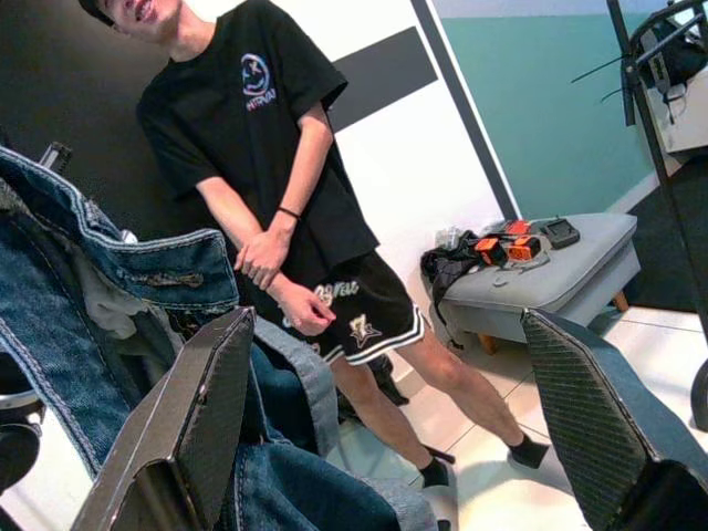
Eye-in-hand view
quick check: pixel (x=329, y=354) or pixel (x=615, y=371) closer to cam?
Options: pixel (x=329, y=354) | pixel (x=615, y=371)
pixel (x=615, y=371)

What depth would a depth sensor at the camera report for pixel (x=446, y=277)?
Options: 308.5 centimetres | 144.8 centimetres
144.8 centimetres

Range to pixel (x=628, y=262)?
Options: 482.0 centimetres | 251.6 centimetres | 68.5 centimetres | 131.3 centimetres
131.3 centimetres

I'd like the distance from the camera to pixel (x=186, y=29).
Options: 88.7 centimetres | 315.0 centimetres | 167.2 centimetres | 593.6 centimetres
88.7 centimetres

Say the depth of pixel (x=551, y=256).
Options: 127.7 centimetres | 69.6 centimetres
127.7 centimetres

